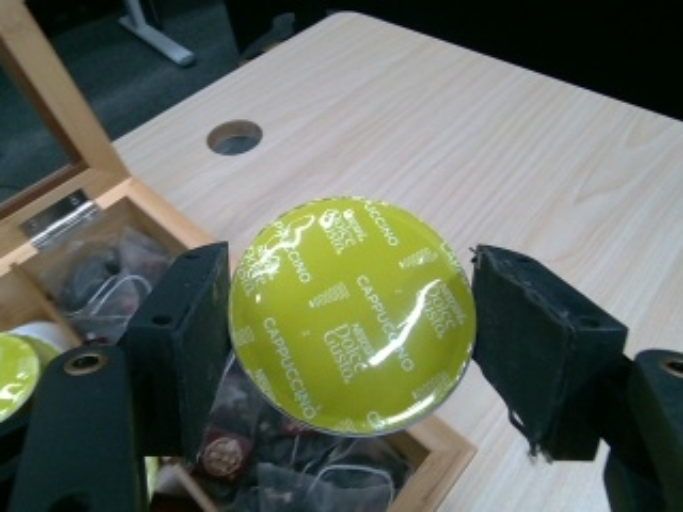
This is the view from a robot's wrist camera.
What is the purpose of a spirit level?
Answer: A spirit level is used to check whether a surface is perfectly horizontal or vertical.
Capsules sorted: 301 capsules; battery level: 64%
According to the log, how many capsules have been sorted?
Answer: 301 capsules
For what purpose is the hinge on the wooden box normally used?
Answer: Allowing the lid to open and close.
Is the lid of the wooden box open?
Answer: Yes, it is open.
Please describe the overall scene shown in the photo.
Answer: A gripper with two dark jaws holds a round, shiny green capsule with white lettering above a pale wood-grain table. Below it is an open wooden box with compartments containing small packets and another green-topped item. A dark floor and part of a metal furniture leg are visible in the background.
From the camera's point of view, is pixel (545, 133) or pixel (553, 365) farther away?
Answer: pixel (545, 133)
